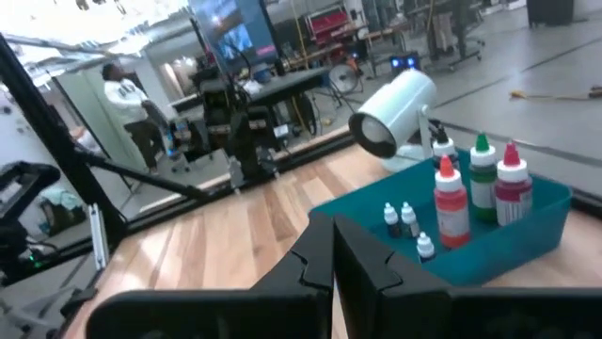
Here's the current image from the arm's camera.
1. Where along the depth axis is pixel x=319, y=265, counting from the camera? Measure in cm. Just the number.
6.8
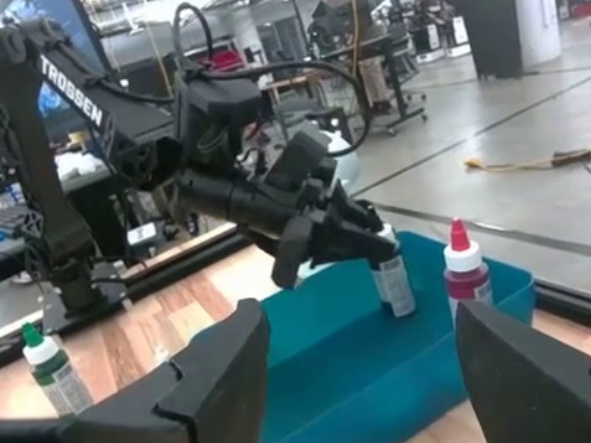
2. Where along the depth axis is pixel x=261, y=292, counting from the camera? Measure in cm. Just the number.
64.6
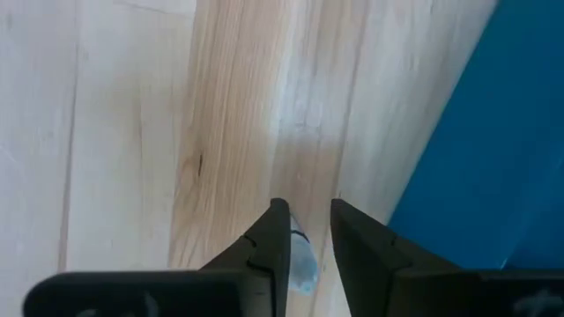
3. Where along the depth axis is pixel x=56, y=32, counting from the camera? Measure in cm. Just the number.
11.3
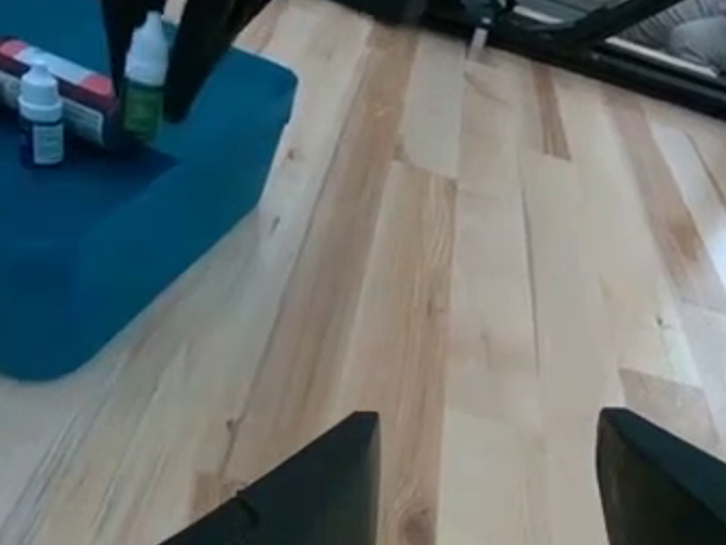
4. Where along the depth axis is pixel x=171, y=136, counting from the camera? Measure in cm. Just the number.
38.5
